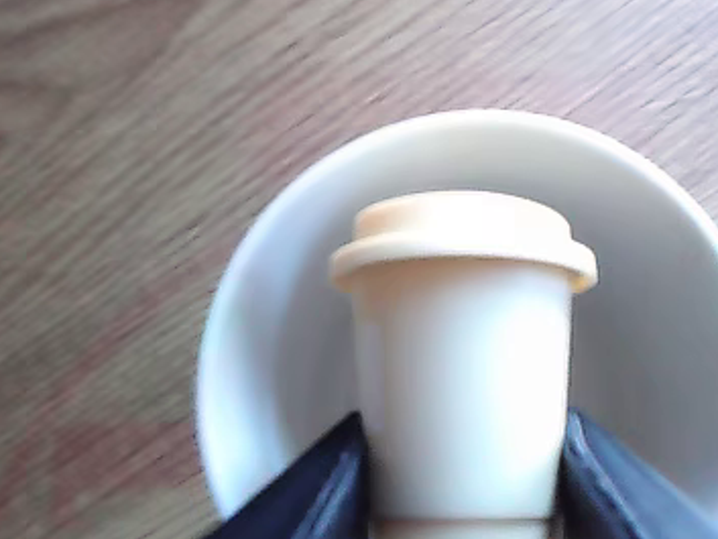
| the spot at pixel x=45, y=454 vs the capsule at x=462, y=373 farther | The spot at pixel x=45, y=454 |
| estimated depth of the spot at pixel x=94, y=426 | 21.6 cm |
| front-most of the spot at pixel x=373, y=529, the spot at pixel x=90, y=234 | The spot at pixel x=373, y=529 |
